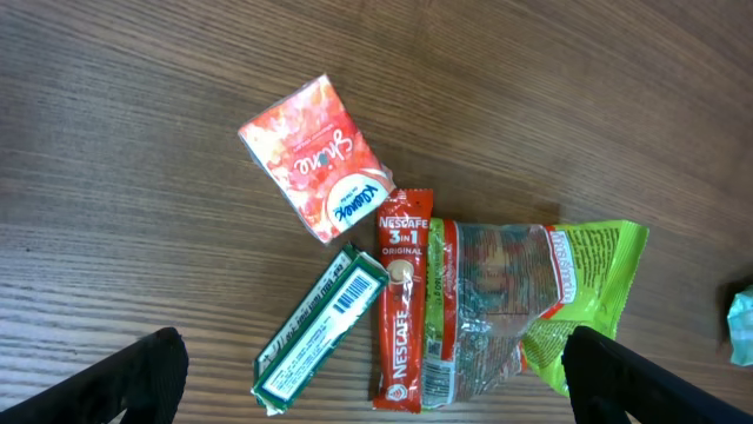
[INFO] the teal packet near (299, 349) left/right of gripper: left
[INFO] axial distance tip to the teal packet near (299, 349) (centimetres): 8.3
